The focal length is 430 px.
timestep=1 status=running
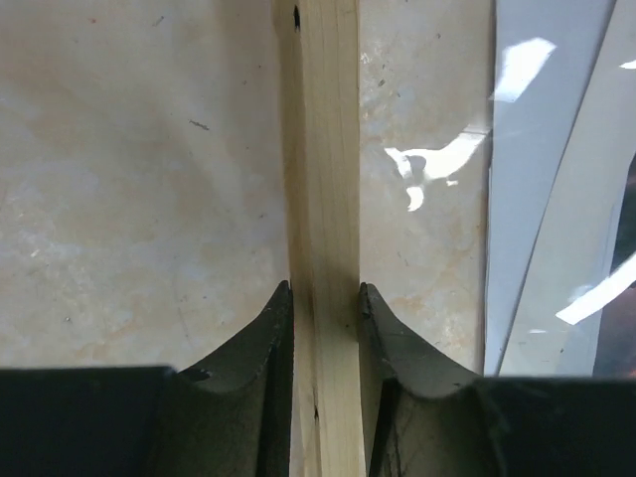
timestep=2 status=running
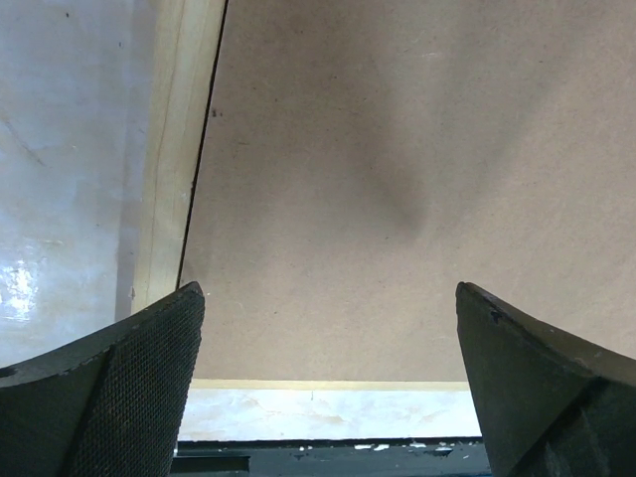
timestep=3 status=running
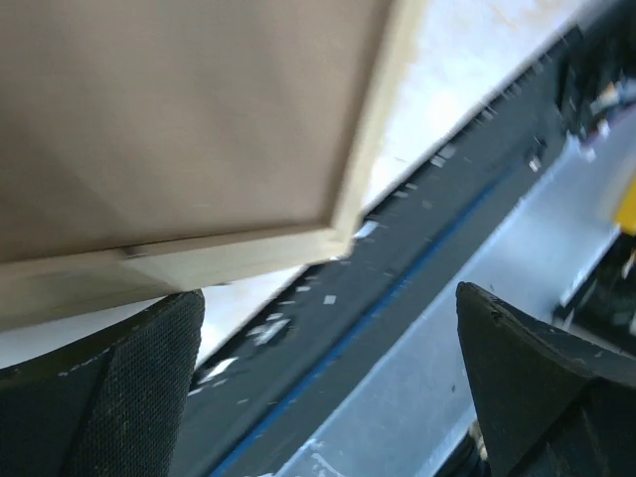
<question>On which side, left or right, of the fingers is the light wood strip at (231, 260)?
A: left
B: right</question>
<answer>A</answer>
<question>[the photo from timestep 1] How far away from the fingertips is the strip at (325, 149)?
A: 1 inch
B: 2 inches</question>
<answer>B</answer>
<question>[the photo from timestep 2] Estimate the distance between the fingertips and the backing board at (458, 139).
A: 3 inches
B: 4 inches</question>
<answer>A</answer>
